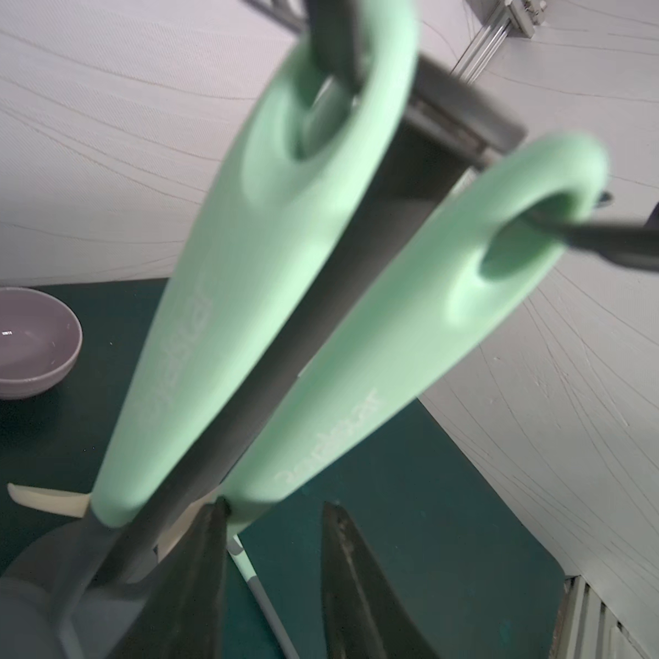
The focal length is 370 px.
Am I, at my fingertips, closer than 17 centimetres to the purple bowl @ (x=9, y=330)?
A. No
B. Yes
A.
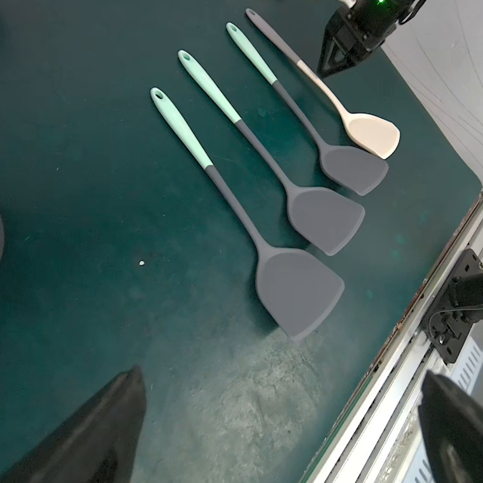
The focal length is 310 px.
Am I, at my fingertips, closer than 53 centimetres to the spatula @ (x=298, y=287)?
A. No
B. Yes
B.
